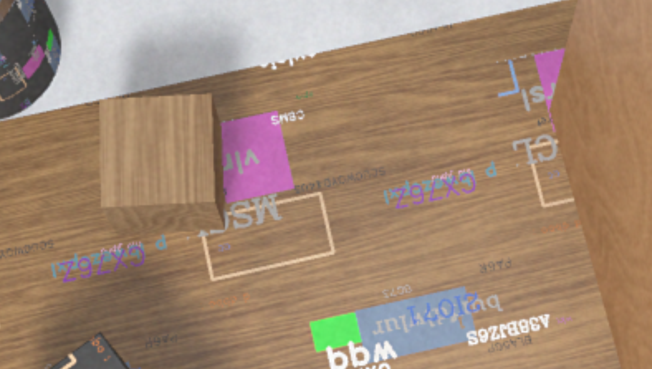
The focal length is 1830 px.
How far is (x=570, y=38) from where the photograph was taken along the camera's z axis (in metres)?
0.808

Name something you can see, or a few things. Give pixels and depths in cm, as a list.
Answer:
- block [161,164]: 85.6 cm

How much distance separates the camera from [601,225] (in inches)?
33.00

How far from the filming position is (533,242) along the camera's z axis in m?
0.894

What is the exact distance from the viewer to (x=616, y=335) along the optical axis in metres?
0.867
